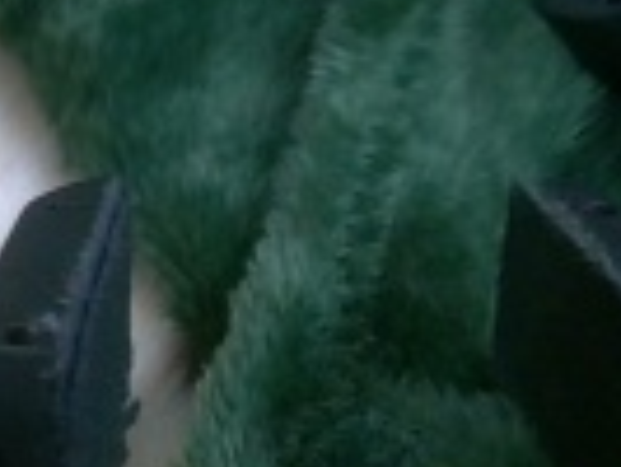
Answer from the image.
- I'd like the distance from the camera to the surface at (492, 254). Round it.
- The depth is 12cm.
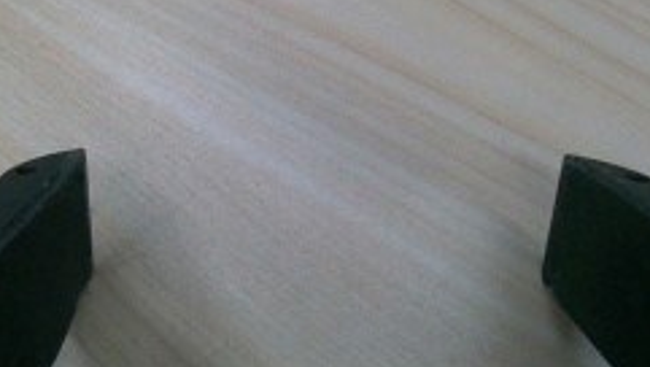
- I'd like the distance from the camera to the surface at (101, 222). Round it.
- The depth is 10cm.
